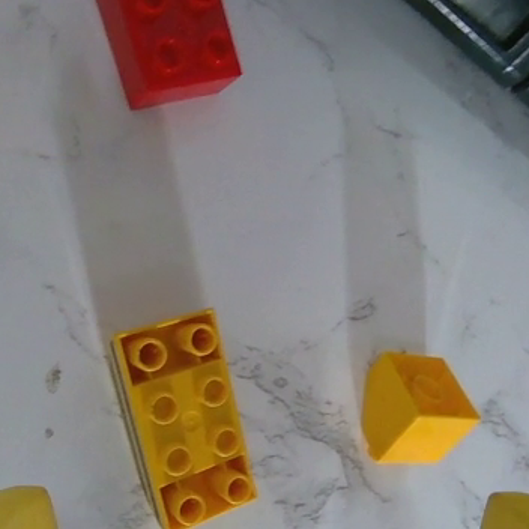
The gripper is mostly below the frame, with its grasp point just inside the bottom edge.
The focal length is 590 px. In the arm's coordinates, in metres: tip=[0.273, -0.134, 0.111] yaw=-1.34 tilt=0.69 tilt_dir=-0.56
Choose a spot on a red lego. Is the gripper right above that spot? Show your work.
Red lego: at (164, 36)
Going straight down, the gripper lands at: (104, 415)
Offset right in the image ≈ 0.012 m
Offset up in the image ≈ 0.111 m
Image right, in the arm's axes = (cos(yaw), sin(yaw)) = (cos(-1.34), sin(-1.34)) = (0.229, -0.973)
Image up, in the arm's axes = (-sin(yaw), cos(yaw)) = (0.973, 0.229)
Move = offset right · image right + offset up · image up = 0.012 · (0.229, -0.973) + 0.111 · (0.973, 0.229) = (0.111, 0.014) m
Goal = tip + move = (0.273, -0.134) + (0.111, 0.014) = (0.384, -0.120) m
Length of the move = √(0.111² + 0.014²) = 0.112 m
Lined up (within 0.02 m)? 0.112 ≥ 0.02, so no
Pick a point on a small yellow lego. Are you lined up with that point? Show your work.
Small yellow lego: at (418, 406)
Going straight down, the gripper lands at: (104, 415)
Offset right in the image ≈ 0.103 m
Offset up in the image ≈ 0.000 m
Image right, in the arm's axes = (cos(yaw), sin(yaw)) = (cos(-1.34), sin(-1.34)) = (0.229, -0.973)
Image up, in the arm's axes = (-sin(yaw), cos(yaw)) = (0.973, 0.229)
Move = offset right · image right + offset up · image up = 0.103 · (0.229, -0.973) + 0.000 · (0.973, 0.229) = (0.024, -0.100) m
Goal = tip + move = (0.273, -0.134) + (0.024, -0.100) = (0.297, -0.234) m
Length of the move = √(0.024² + (-0.100)²) = 0.103 m
Lined up (within 0.02 m)? 0.103 ≥ 0.02, so no
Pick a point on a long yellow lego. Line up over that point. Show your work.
Long yellow lego: at (182, 423)
Going straight down, the gripper lands at: (104, 415)
Offset right in the image ≈ 0.018 m
Offset up in the image ≈ 0.000 m
Image right, in the arm's axes = (cos(yaw), sin(yaw)) = (cos(-1.34), sin(-1.34)) = (0.229, -0.973)
Image up, in the arm's axes = (-sin(yaw), cos(yaw)) = (0.973, 0.229)
Move = offset right · image right + offset up · image up = 0.018 · (0.229, -0.973) + 0.000 · (0.973, 0.229) = (0.004, -0.018) m
Goal = tip + move = (0.273, -0.134) + (0.004, -0.018) = (0.277, -0.152) m
Length of the move = √(0.004² + (-0.018)²) = 0.018 m
Lined up already (within 0.02 m)? 0.018 < 0.02, so yes
